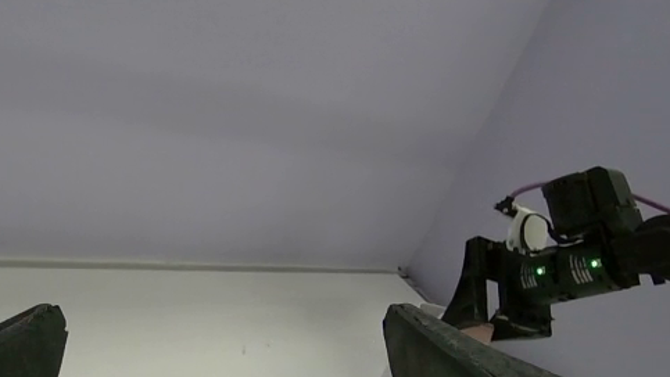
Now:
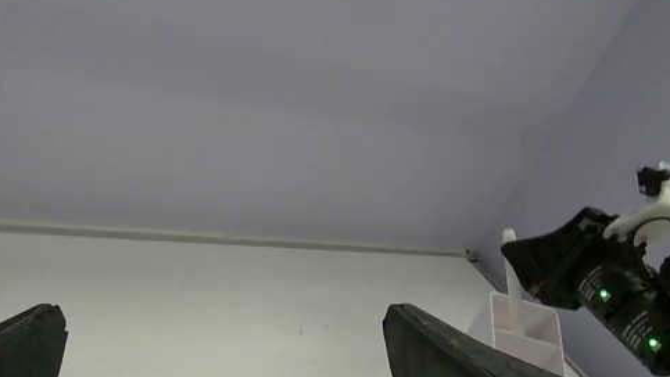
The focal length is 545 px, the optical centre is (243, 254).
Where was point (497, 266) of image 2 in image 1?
[428, 280]
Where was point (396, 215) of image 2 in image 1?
[332, 236]
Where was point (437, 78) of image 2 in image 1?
[362, 106]
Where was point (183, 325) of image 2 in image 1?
[129, 348]
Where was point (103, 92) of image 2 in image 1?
[42, 124]
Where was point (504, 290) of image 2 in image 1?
[436, 303]
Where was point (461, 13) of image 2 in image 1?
[379, 47]
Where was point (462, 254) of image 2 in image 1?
[394, 271]
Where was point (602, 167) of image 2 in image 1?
[515, 184]
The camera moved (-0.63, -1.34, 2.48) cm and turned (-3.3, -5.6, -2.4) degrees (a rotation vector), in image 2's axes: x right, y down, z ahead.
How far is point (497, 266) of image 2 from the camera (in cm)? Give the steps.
In image 1: (428, 280)
Lens distortion: small
Corrected for the turn = (428, 280) rotated by (3.3, 5.6, 2.4) degrees = (489, 258)
Disparity in x = 489 − 497 = -8 px, too small to triangulate
Depth ≈ 105.9 cm
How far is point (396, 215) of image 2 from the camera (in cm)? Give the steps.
In image 1: (332, 236)
Lens distortion: small
Corrected for the turn = (332, 236) rotated by (3.3, 5.6, 2.4) degrees = (390, 209)
Disparity in x = 390 − 396 = -6 px, too small to triangulate
Depth ≈ 98.3 cm
